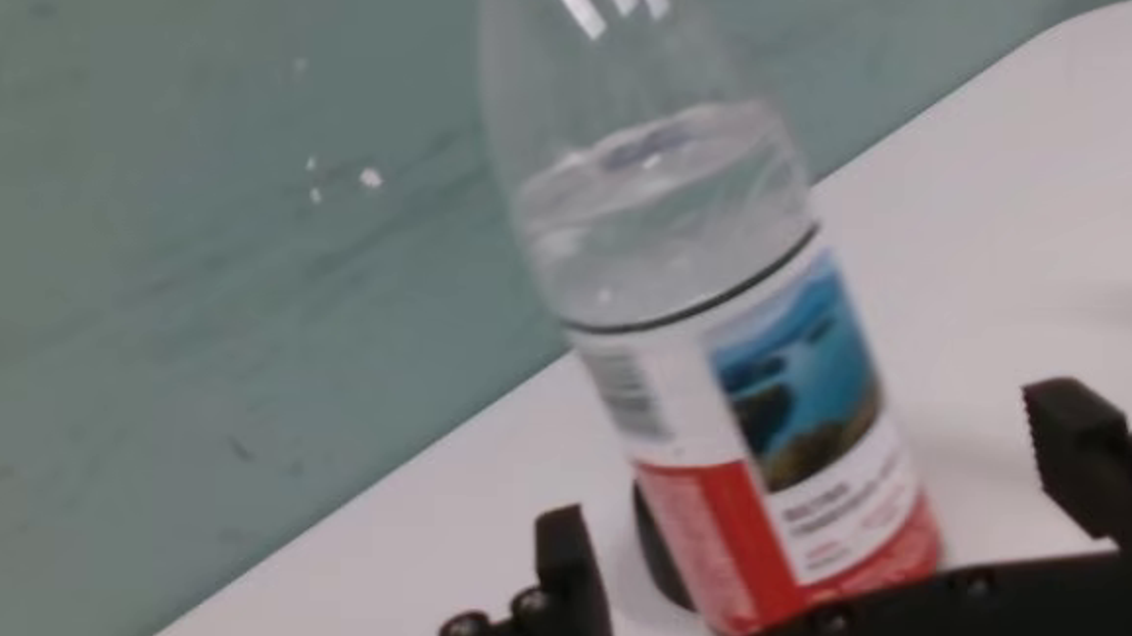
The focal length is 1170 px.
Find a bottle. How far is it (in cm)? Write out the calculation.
Position in the image: (653, 177)
Opposite edges: (534, 272), (798, 158)
Apparent span = sqrt((798 - 534)^2 + (272 - 158)^2) = 288 px
Real span: about 6.2 cm
Distance from the camera = focal length * real span / apparent span = 1170 * 6.2 / 288 = 25.2 cm
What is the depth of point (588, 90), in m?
0.24
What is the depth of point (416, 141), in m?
0.53
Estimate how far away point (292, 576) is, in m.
0.49
